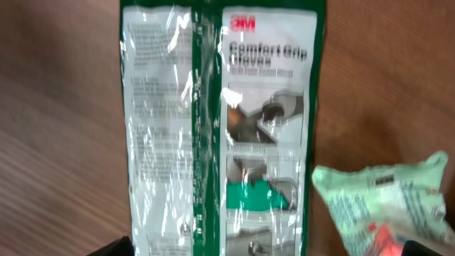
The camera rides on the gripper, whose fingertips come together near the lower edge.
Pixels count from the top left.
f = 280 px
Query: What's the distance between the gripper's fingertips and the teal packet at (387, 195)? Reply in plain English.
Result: Estimated at 9.6 cm.
